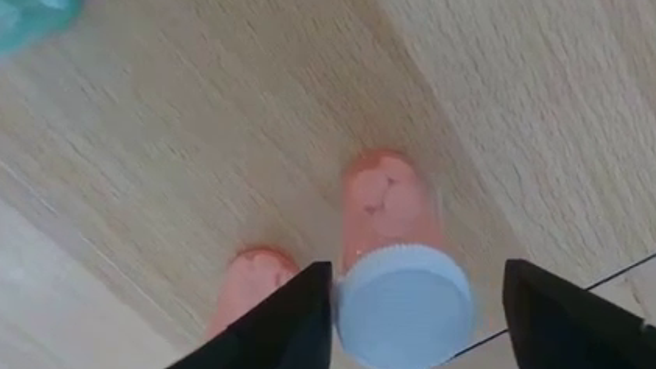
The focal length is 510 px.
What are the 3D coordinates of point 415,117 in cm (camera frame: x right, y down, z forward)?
(2.4, -1.8, 13.8)

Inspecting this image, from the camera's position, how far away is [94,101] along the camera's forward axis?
139 millimetres

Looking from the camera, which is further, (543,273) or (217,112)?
(217,112)

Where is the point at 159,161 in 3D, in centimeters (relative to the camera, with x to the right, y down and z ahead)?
(-4.6, -0.6, 14.6)

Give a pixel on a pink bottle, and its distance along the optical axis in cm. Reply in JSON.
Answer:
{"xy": [395, 268], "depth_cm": 9.0}

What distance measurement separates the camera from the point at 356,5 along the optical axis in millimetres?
126

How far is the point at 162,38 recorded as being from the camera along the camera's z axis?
0.131 m

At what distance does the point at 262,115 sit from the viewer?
13.9cm

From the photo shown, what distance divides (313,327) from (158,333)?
18.1 cm

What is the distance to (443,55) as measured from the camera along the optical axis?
13.0 cm

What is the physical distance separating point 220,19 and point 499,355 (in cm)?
19.4

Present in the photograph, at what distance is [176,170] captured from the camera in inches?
5.80

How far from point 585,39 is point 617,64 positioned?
0.041 feet

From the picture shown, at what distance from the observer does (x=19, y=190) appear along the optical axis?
203mm

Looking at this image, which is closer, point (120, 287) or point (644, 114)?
point (644, 114)

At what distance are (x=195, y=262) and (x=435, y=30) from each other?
0.099 meters

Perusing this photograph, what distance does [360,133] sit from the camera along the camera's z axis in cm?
14.1

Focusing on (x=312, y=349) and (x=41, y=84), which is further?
(x=41, y=84)
